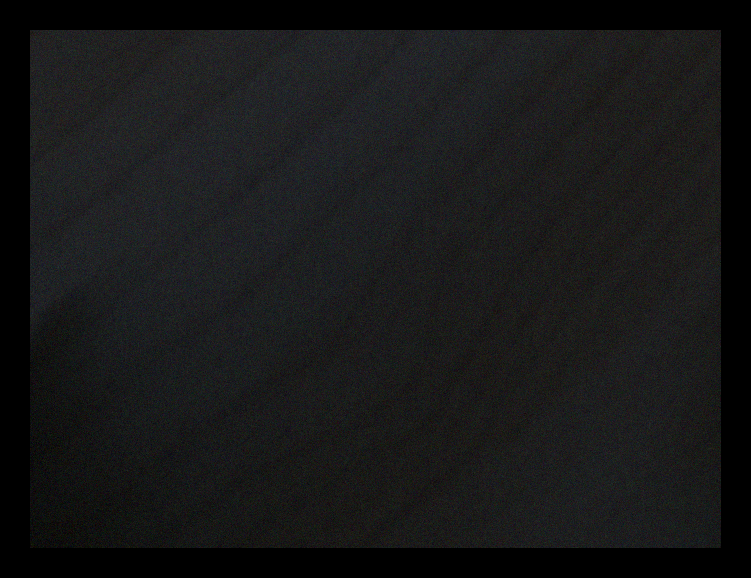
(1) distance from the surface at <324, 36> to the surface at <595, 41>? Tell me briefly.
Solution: Approximately 1.3 inches.
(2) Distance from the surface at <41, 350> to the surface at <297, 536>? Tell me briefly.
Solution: The distance is about 1.3 inches.
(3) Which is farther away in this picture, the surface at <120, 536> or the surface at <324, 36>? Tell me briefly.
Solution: The more distant is the surface at <324, 36>.
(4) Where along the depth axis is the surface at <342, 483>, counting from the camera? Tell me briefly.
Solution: 3.7 inches, roughly.
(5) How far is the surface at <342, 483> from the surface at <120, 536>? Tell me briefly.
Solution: Just about 0.9 inches.
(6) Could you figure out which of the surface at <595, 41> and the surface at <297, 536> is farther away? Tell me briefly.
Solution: I think the surface at <595, 41>.
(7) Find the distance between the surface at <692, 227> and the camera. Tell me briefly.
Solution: 4.2 inches.
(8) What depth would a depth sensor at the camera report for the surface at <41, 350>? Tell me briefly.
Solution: The camera is 3.9 inches from the surface at <41, 350>.
